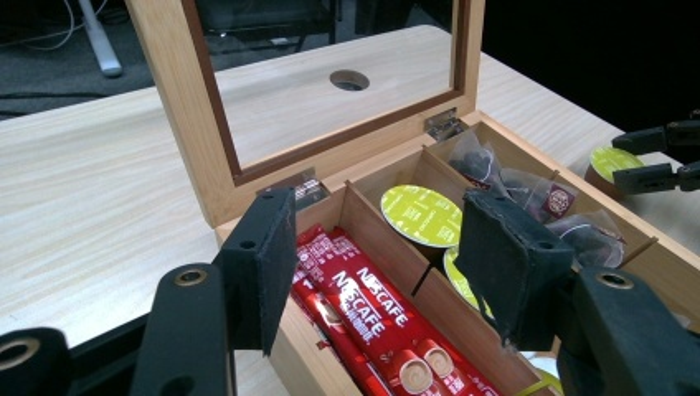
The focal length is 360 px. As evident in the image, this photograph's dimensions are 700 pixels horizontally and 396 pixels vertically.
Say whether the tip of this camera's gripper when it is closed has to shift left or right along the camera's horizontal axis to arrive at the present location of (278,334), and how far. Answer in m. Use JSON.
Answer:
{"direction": "left", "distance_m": 0.042}

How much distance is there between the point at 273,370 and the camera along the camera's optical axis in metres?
0.211

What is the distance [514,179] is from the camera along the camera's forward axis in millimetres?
260

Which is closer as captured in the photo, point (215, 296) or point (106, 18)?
point (215, 296)

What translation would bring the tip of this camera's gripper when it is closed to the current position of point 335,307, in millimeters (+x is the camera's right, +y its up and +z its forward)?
(-17, -50, 72)

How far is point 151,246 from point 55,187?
0.329ft

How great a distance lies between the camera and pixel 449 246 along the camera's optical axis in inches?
7.59

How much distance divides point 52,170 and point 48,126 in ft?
0.202

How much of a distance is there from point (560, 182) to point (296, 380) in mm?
217

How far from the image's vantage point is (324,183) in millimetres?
213

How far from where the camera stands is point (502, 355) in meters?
0.165

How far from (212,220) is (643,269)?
270mm

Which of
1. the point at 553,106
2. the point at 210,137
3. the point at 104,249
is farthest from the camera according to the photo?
the point at 553,106

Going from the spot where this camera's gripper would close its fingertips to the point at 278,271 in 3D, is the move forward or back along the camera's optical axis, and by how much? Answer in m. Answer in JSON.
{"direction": "back", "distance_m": 0.027}

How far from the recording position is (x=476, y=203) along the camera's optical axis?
94 mm

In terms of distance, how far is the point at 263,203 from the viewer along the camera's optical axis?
0.309 ft

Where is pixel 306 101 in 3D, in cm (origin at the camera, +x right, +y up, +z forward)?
(-2.4, 5.5, 20.4)

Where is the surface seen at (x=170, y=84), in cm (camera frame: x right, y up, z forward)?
(-7.4, 4.7, 14.8)

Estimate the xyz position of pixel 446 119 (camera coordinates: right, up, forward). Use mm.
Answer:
(75, 60, 275)

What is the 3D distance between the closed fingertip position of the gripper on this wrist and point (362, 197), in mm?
98

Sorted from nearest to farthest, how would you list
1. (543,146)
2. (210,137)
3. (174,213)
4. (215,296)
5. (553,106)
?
(215,296), (210,137), (174,213), (543,146), (553,106)

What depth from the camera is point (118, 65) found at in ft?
4.714

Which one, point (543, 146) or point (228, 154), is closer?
point (228, 154)

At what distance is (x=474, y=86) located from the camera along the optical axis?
0.285 metres

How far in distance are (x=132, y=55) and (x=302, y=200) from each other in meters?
1.756

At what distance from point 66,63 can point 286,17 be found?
5.767 feet
